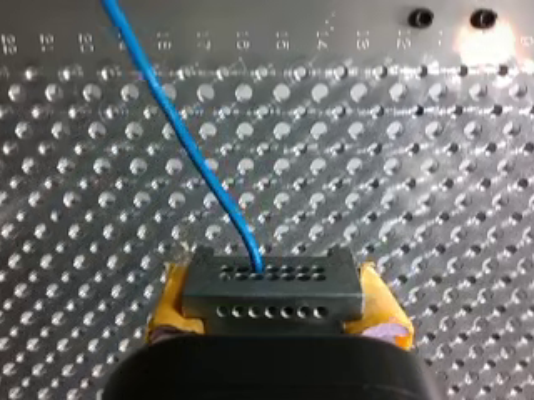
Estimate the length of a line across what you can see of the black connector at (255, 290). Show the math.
Real span ≈ 4.1 cm
Endpoints: (182, 290), (361, 292)
Span in pixels = √((361 − 182)² + (292 − 290)²) = 179 px
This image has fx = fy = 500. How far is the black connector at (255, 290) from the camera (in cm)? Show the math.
Distance from the camera = focal length × real span ÷ span in pixels = 500 × 4.1 ÷ 179 = 11.5 cm
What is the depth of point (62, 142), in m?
0.276
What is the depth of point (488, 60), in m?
0.253
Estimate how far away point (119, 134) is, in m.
0.273
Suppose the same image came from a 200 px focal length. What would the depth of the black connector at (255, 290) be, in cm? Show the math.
Distance from the camera = focal length × real span ÷ span in pixels = 200 × 4.1 ÷ 179 = 4.6 cm
